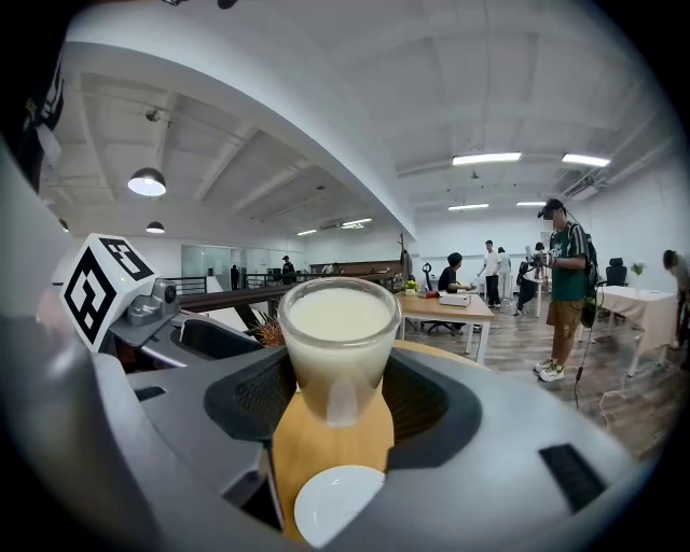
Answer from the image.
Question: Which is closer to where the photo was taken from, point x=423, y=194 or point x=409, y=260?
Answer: point x=409, y=260

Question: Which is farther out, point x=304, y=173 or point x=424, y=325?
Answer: point x=304, y=173

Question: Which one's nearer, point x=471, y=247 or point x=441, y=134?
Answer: point x=441, y=134

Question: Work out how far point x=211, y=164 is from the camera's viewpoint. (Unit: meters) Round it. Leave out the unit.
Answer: 2.8

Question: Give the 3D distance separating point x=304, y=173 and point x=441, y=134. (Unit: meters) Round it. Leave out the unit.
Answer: 3.1

